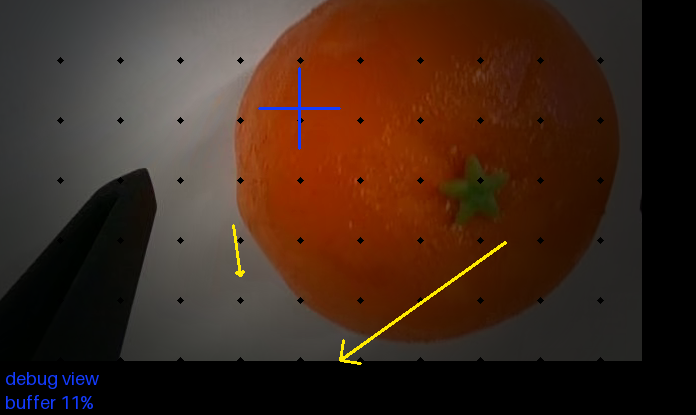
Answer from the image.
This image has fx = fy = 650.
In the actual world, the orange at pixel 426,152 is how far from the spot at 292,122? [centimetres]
They're about 2.4 cm apart.

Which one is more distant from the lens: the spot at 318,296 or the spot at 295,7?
The spot at 295,7 lies farther out.

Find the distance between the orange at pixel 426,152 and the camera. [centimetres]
Close to 10.3 cm.

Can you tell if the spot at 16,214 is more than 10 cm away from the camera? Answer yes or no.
Yes.

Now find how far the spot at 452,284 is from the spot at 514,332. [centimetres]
Somewhere around 9.2 cm.

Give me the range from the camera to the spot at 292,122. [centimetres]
Roughly 11.2 cm.

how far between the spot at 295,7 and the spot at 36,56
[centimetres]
They're about 6.4 cm apart.

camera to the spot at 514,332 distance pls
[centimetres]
I'd estimate 19.0 cm.

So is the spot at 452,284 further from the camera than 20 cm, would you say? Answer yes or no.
No.

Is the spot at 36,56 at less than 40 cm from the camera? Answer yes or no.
Yes.

